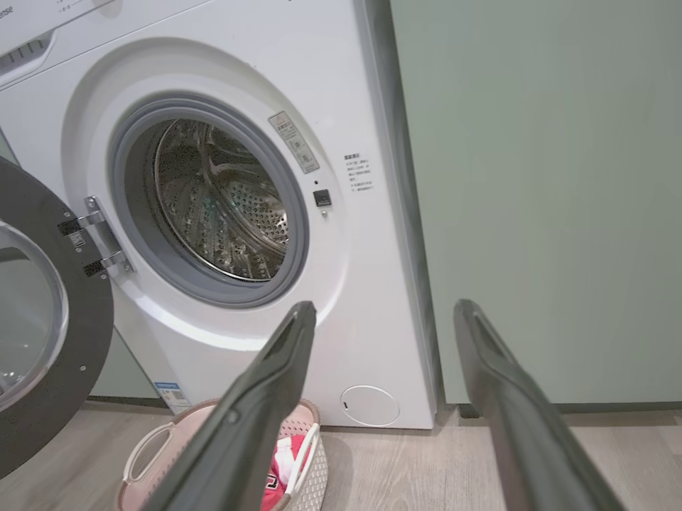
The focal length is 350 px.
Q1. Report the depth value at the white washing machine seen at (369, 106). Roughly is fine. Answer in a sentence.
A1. The camera is 43 cm from the white washing machine seen at (369, 106).

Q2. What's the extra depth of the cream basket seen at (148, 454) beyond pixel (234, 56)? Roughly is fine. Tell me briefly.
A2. Estimated 15 cm.

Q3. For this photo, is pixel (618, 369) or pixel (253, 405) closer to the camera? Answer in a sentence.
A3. Pixel (253, 405) is the nearer one.

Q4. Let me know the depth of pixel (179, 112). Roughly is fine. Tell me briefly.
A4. Maybe 52 cm.

